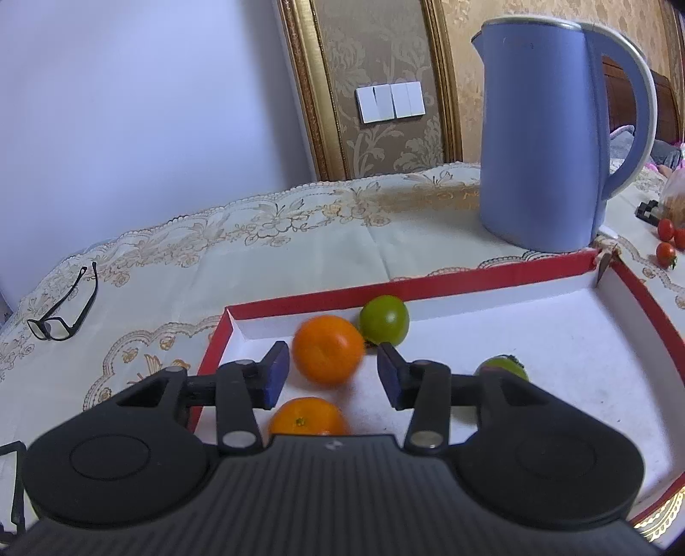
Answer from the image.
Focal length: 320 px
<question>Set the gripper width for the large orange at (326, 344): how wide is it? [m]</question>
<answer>0.044 m</answer>
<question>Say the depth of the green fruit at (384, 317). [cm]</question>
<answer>20.0 cm</answer>
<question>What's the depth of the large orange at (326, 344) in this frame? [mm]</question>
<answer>190 mm</answer>
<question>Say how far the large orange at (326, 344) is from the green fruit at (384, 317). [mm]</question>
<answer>41 mm</answer>
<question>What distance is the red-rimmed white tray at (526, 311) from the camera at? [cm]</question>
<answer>20.8 cm</answer>
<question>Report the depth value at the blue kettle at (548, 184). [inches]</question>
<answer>9.3 in</answer>
